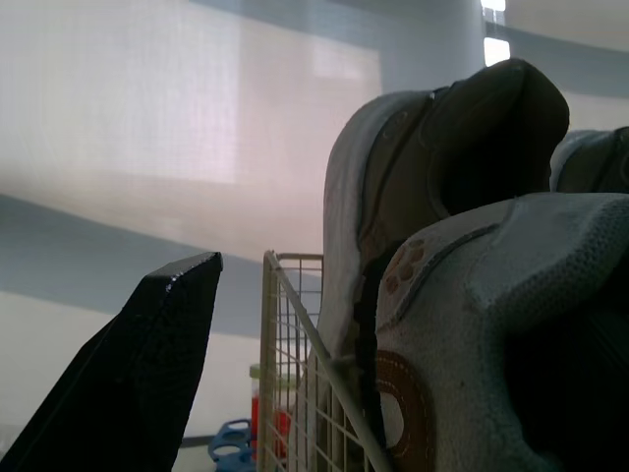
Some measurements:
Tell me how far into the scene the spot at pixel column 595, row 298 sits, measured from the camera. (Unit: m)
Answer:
0.060
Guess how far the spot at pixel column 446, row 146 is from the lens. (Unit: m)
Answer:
0.137
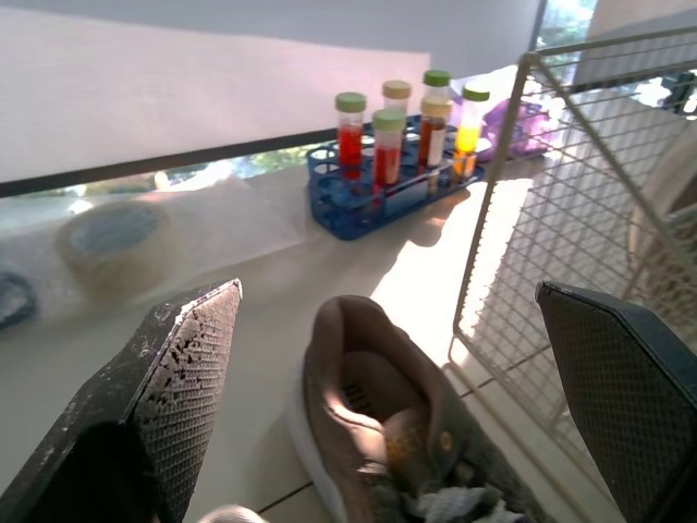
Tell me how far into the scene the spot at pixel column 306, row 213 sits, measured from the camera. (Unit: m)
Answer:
0.511
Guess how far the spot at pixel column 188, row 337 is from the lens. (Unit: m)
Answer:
0.073
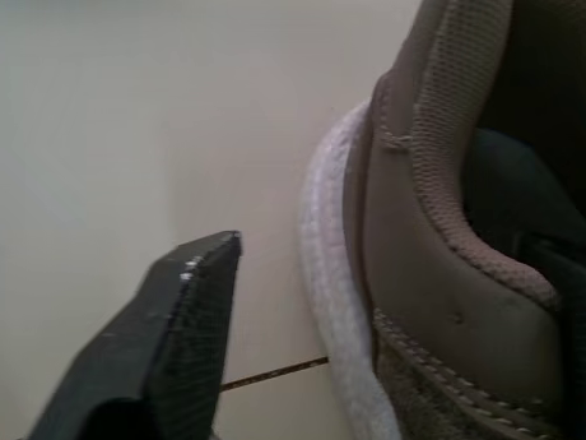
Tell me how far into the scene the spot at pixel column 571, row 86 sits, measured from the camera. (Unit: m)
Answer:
0.092
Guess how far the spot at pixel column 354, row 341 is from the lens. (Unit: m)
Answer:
0.139
